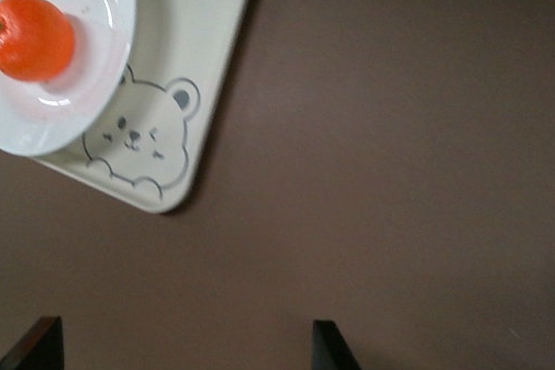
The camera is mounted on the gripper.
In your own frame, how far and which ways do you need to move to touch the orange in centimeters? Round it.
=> left by 15 centimeters, up by 15 centimeters, forward by 21 centimeters
